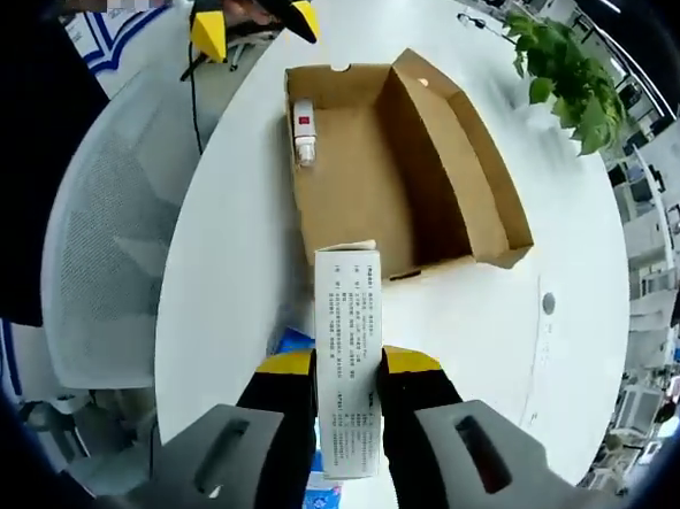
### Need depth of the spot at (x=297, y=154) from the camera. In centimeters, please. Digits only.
29.8

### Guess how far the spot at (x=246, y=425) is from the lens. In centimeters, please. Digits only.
5.3

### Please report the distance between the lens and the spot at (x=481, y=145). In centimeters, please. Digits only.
31.2

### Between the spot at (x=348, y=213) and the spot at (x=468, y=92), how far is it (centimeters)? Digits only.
42.6

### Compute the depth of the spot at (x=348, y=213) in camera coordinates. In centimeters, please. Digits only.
29.8

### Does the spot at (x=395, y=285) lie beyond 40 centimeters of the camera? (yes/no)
No

